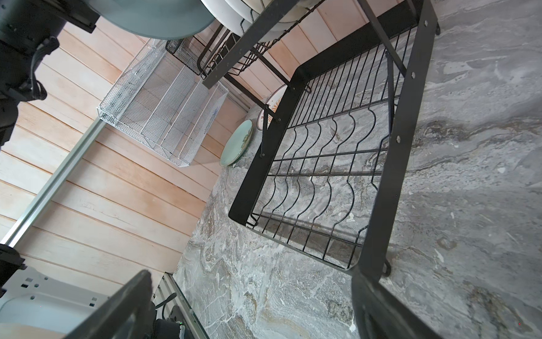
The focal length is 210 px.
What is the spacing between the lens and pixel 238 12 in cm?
23.0

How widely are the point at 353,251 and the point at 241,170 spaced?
0.444m

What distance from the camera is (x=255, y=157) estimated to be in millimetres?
468

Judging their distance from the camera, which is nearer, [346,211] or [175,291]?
[346,211]

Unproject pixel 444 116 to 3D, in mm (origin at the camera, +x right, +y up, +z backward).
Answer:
(223, 65, -290)

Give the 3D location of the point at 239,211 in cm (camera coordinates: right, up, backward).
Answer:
(-7.1, -8.4, -43.8)

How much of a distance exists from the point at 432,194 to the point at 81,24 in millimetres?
462

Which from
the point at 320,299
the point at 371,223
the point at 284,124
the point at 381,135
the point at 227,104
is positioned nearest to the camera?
the point at 371,223

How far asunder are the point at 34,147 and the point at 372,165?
865 millimetres

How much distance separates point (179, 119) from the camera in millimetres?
674

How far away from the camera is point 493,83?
0.269 metres

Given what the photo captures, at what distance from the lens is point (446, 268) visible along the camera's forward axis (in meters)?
0.218

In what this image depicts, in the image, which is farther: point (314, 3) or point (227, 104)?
point (227, 104)

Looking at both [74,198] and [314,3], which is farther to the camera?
[74,198]

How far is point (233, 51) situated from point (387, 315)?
0.295m

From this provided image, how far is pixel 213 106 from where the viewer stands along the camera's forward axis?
0.754 meters

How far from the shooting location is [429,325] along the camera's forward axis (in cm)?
20.7

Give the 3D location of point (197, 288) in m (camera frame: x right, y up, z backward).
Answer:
(-0.192, -0.286, -0.517)

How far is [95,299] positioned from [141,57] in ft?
2.042

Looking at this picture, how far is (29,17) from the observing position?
0.185 meters

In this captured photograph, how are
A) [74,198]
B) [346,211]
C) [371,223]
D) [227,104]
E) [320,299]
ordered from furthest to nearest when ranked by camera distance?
1. [227,104]
2. [74,198]
3. [346,211]
4. [320,299]
5. [371,223]

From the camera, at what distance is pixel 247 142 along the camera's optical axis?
2.342 feet

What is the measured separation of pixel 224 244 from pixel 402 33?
0.569m
